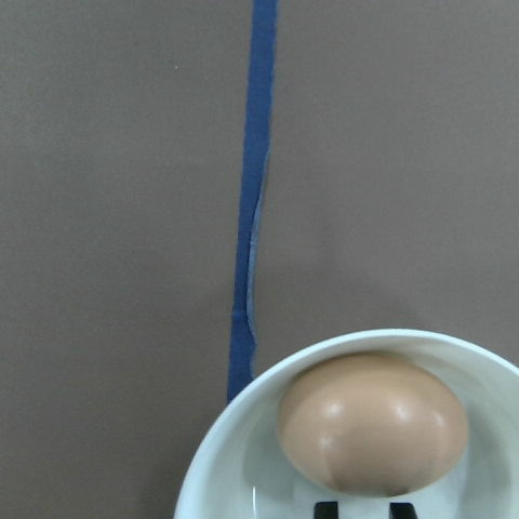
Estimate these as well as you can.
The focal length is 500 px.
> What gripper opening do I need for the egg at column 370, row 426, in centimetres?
~4.1 centimetres
